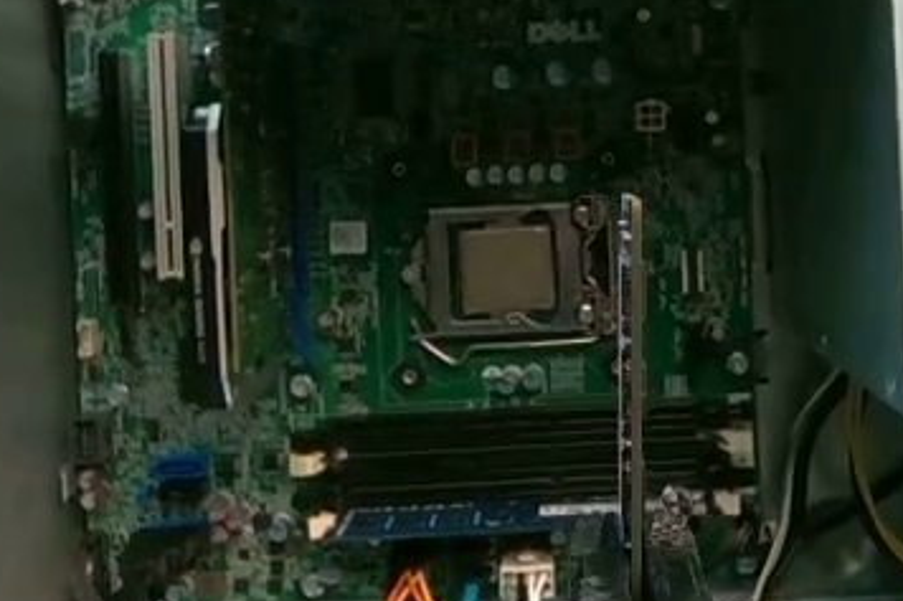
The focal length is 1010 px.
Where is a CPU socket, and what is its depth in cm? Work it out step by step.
Location: (511, 270)
Endpoints: (419, 275), (601, 266)
Size in pixels = sqrt((601 - 419)^2 + (275 - 266)^2) = 182 px
Actual size: about 6.5 cm
Distance = focal length * actual size / size in pixels = 1010 * 6.5 / 182 = 36.1 cm
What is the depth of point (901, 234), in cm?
22.3
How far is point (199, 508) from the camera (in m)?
0.357
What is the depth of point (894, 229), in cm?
22.7
